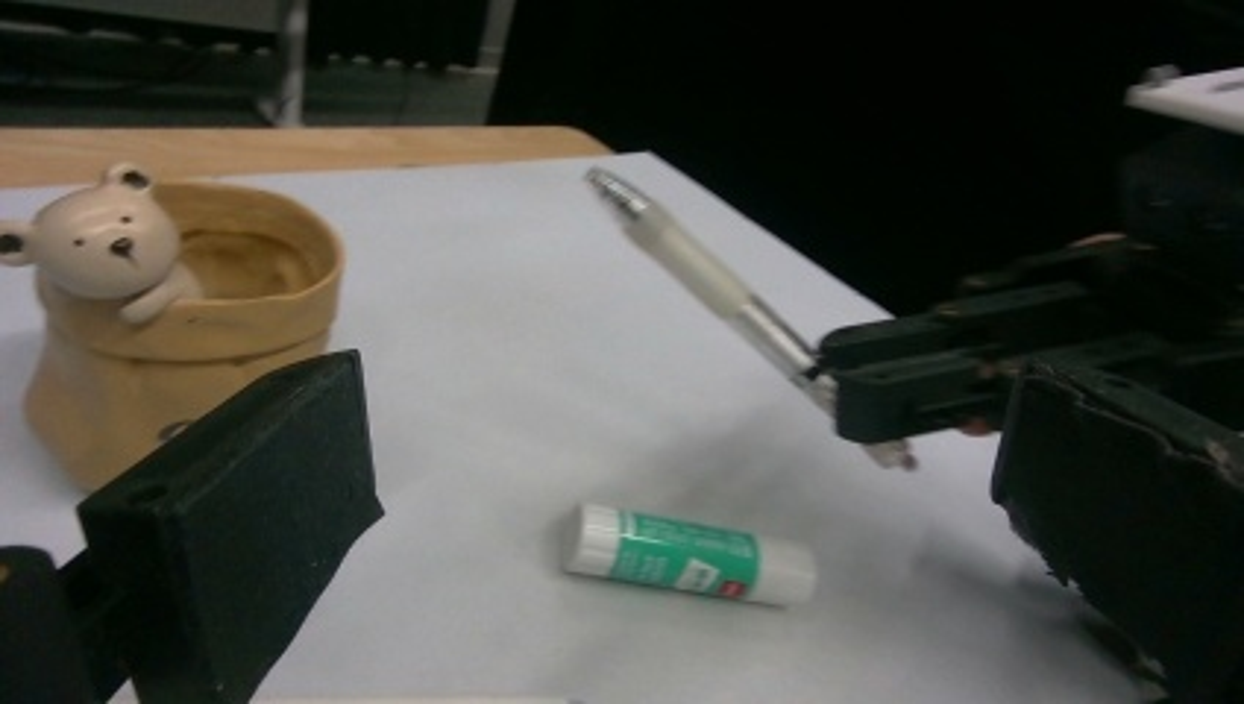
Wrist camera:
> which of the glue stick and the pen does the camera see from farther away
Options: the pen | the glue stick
the glue stick
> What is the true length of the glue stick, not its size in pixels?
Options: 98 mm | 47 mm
98 mm
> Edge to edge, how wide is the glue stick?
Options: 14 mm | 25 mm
25 mm
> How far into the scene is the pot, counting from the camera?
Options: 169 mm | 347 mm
169 mm
